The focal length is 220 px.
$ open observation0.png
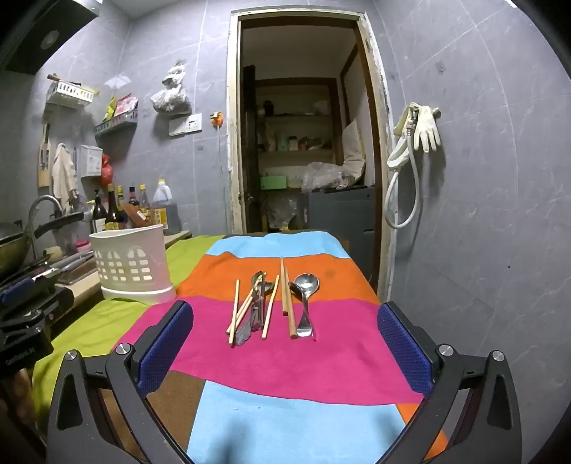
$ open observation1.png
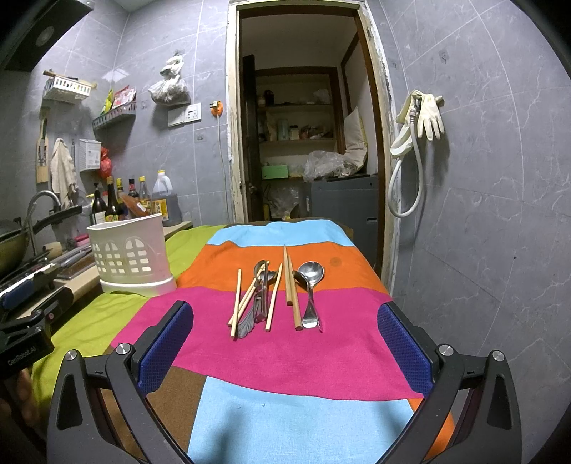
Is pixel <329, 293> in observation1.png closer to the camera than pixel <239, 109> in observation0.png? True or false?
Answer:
true
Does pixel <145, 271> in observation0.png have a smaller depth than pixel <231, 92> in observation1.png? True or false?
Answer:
true
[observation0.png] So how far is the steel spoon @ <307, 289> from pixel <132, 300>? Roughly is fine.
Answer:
approximately 311 mm
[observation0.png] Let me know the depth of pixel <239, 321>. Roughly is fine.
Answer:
approximately 274 mm
